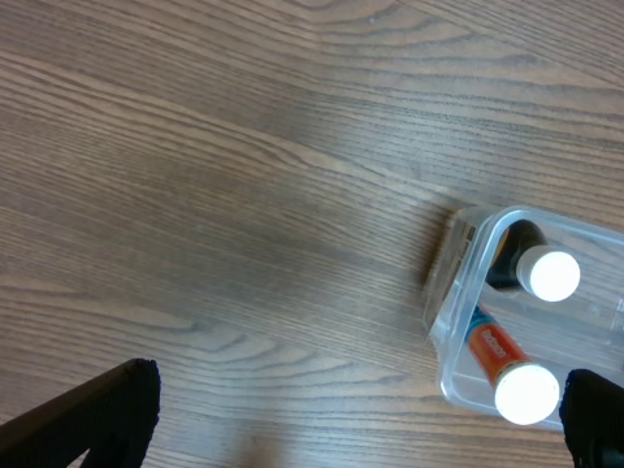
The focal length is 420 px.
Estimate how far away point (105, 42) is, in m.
0.299
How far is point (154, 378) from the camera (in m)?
0.095
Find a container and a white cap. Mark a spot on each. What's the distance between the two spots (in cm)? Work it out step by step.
Container: at (584, 332), depth ≈ 37.7 cm
White cap: at (546, 267), depth ≈ 23.8 cm
Offset across the image ≈ 11.8 cm
Depth offset = 37.7 - 23.8 = 13.9 cm
Straight-line distance = sqrt(offset across the image^2 + depth offset^2) = sqrt(11.8^2 + 13.9^2) = 18.2 cm
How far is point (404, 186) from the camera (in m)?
0.338
